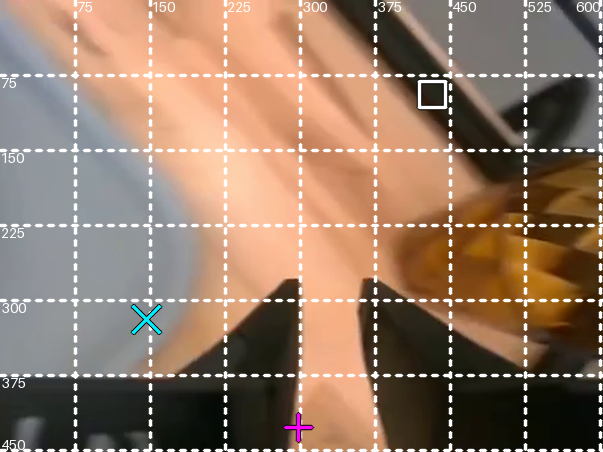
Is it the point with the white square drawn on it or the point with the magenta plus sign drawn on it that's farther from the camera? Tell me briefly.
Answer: The point with the white square drawn on it, it's more distant.
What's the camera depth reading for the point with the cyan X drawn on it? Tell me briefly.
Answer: I'd say 22.6 cm.
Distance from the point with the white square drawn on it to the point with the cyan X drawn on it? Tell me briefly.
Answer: They're about 24.1 cm apart.
